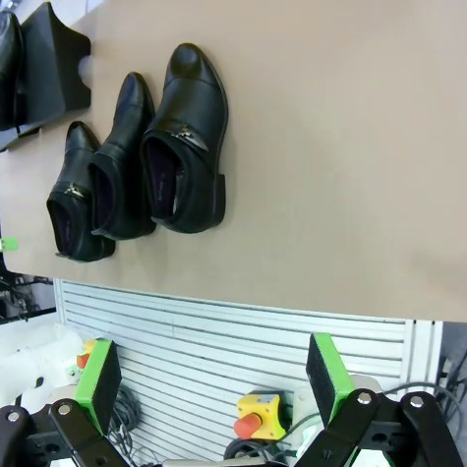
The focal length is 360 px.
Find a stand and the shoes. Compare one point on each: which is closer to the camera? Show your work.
Stand: at (55, 60), depth ≈ 57.4 cm
Shoes: at (183, 146), depth ≈ 41.2 cm
Comparison: 41.2 < 57.4
Answer: shoes
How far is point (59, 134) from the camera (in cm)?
72.9
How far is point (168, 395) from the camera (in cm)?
79.7
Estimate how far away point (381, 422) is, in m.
0.09
